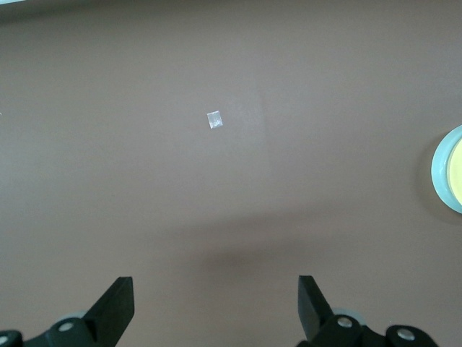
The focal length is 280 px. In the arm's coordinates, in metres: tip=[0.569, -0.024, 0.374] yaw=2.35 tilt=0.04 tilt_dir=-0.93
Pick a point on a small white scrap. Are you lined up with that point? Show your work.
Small white scrap: at (215, 122)
Going straight down, the gripper lands at: (236, 192)
Gap right in the picture ~ -0.038 m
Gap up in the picture ~ 0.135 m
Picture right, in the arm's axes = (cos(yaw), sin(yaw)) = (cos(2.35), sin(2.35)) = (-0.703, 0.711)
Picture up, in the arm's axes = (-sin(yaw), cos(yaw)) = (-0.711, -0.703)
Move = gap right * picture right + gap up * picture up = -0.038 * (-0.703, 0.711) + 0.135 * (-0.711, -0.703) = (-0.069, -0.122) m
New position = tip + move = (0.569, -0.024) + (-0.069, -0.122) = (0.500, -0.146) m
Length of the move = sqrt((-0.069)**2 + (-0.122)**2) = 0.140 m
Lined up (within 0.02 m)? 0.140 >= 0.02, so no
